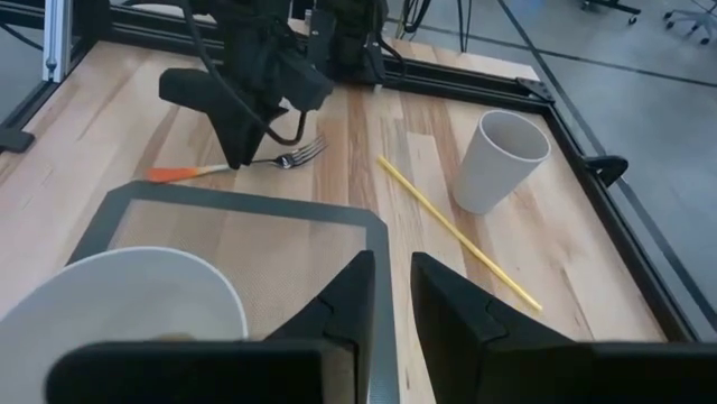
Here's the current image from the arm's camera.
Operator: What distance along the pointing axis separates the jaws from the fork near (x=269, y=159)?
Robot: 0.343 m.
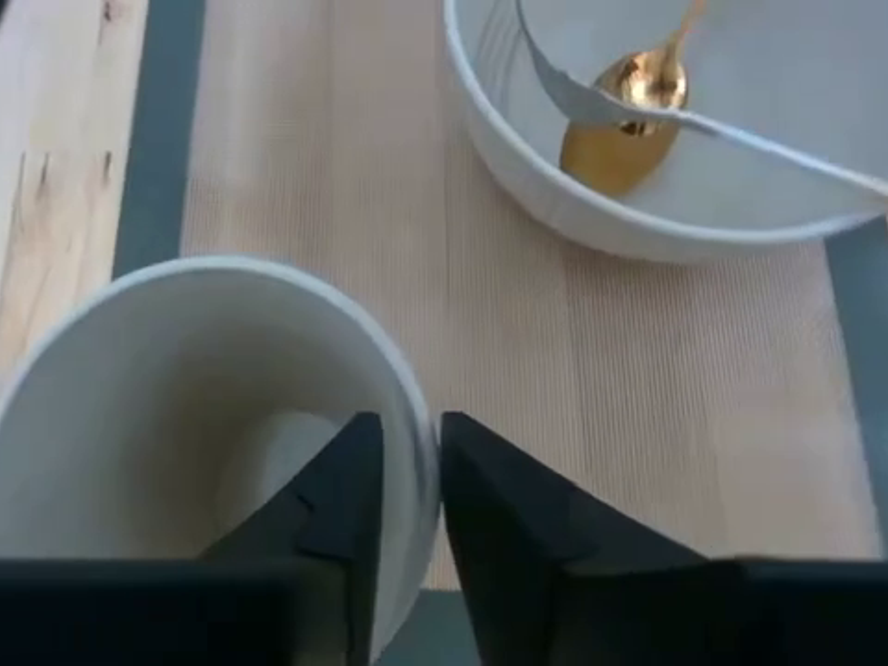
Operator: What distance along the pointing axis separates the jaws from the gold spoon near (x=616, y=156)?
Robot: 0.121 m.
